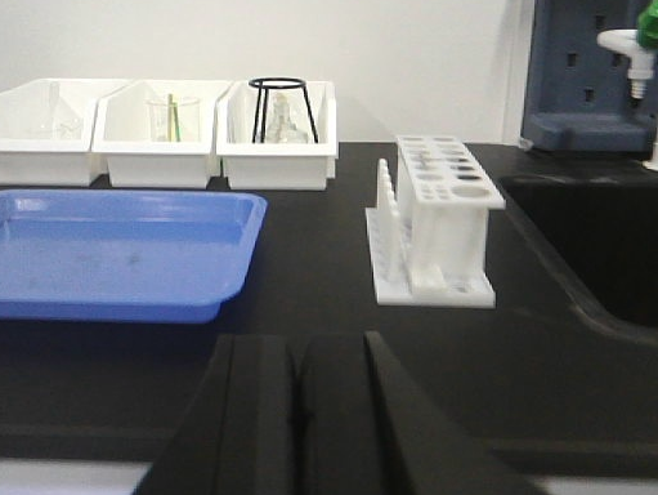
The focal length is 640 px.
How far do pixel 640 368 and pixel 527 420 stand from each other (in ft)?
0.36

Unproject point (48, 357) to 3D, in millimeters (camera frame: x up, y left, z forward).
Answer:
(-80, 204, 463)

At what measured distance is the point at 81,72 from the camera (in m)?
1.04

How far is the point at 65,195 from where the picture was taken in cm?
70.3

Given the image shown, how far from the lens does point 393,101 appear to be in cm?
104.0

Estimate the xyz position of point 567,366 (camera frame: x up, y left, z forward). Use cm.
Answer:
(-8.3, -16.7, 46.5)

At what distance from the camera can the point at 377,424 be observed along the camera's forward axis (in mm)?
95

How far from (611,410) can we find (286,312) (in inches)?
9.55

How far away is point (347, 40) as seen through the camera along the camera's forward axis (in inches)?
39.61

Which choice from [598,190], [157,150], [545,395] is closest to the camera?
[545,395]

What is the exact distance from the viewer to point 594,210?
877mm

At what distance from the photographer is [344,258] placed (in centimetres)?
62.8

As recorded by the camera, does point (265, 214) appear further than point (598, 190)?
No

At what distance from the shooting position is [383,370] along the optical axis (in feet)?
0.35

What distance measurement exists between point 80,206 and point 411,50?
1.897 feet

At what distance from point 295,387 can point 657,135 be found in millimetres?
941

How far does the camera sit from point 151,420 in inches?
15.88

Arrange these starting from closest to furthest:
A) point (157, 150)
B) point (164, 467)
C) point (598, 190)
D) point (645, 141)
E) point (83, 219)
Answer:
point (164, 467), point (83, 219), point (157, 150), point (598, 190), point (645, 141)

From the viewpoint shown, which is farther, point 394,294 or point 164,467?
point 394,294

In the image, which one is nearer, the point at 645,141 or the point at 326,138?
the point at 326,138

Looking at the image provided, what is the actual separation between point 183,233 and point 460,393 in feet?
1.18

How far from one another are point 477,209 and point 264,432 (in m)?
0.47

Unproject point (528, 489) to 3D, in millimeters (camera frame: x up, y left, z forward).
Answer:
(-27, -23, 76)
